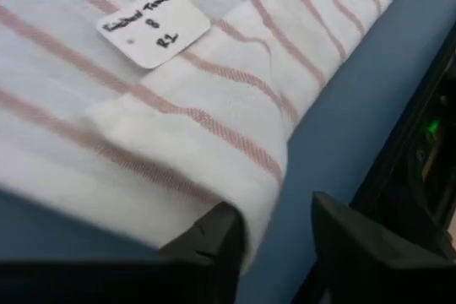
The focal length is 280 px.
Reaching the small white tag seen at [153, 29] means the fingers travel 61 millimetres to the left, 66 millimetres up and 51 millimetres forward.
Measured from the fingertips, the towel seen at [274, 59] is 88 millimetres away.
